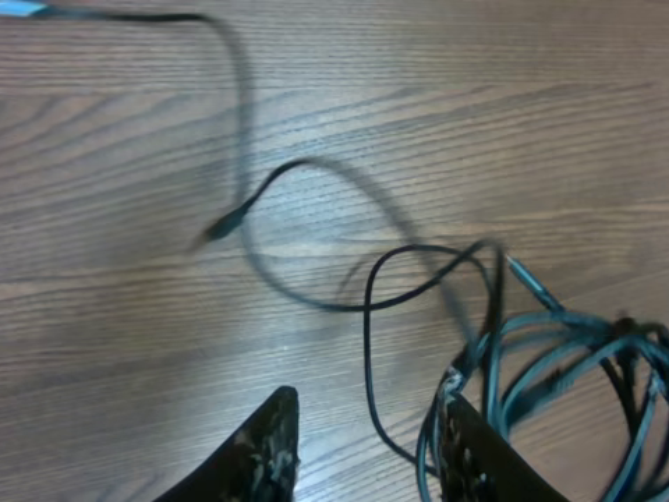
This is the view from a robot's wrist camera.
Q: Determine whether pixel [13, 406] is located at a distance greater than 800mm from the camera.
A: No.
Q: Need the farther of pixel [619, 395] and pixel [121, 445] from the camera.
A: Pixel [619, 395].
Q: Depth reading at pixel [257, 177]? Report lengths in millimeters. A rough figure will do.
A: 361mm.
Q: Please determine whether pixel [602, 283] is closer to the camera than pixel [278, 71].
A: No.
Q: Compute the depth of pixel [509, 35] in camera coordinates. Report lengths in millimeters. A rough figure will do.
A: 400mm.
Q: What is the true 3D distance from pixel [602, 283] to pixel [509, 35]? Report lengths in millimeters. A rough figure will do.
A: 262mm.
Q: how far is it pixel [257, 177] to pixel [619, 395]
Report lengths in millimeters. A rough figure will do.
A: 433mm.
